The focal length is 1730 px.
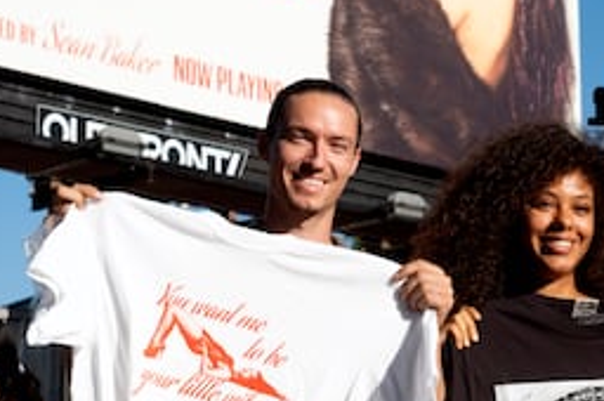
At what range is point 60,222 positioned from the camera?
369cm

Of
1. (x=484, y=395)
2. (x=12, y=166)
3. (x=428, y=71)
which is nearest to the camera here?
(x=484, y=395)

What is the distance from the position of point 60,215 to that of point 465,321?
89 cm

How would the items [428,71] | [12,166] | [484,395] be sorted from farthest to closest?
[428,71] > [12,166] > [484,395]

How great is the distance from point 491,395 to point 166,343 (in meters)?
0.70

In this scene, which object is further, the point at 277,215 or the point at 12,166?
the point at 12,166

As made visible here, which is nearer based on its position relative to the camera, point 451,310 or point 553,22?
point 451,310

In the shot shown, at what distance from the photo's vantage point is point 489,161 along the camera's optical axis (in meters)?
4.14

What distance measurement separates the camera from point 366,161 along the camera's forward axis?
17.2 m

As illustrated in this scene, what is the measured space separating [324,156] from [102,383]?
65 cm

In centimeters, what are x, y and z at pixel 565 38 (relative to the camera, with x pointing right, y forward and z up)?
(305, 2003, 188)

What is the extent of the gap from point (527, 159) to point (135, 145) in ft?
34.0

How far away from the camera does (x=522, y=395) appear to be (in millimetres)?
3644

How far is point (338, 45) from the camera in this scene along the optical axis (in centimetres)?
1700

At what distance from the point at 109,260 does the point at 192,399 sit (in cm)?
35

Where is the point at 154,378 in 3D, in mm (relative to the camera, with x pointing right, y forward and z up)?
(-300, 3551, -363)

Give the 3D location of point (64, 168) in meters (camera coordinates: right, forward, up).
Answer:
(-1.94, 14.45, 0.26)

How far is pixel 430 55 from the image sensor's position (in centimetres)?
1794

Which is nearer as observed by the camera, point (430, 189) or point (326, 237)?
point (326, 237)

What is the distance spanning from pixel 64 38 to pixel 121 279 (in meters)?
10.7

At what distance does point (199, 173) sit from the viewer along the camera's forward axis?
15000mm

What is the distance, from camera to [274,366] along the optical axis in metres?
3.60

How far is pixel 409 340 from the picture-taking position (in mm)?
3611
